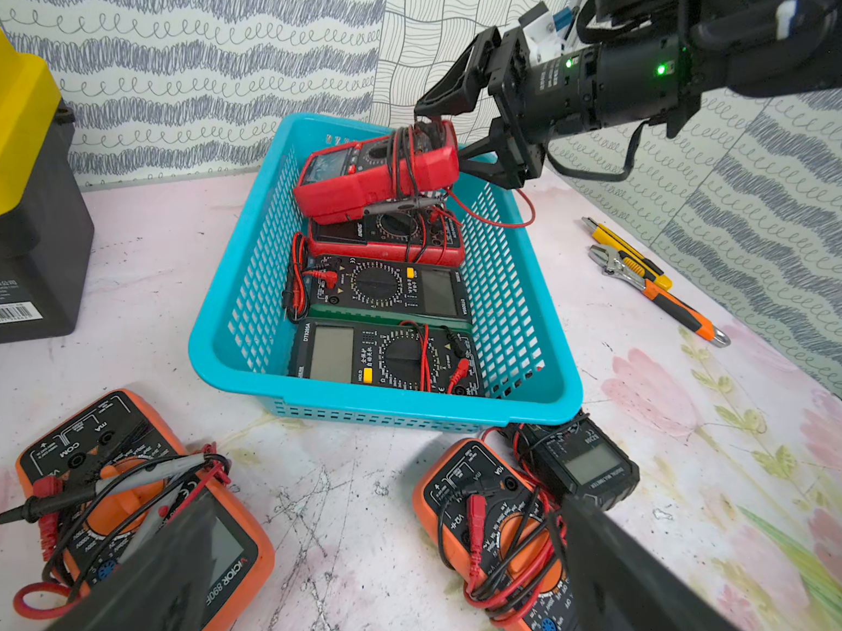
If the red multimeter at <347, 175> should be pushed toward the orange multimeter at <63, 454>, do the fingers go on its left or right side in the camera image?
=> right
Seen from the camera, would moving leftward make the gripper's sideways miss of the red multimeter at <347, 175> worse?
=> no
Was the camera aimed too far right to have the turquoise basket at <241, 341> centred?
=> yes
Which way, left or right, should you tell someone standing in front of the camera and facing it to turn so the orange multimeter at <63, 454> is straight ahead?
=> right
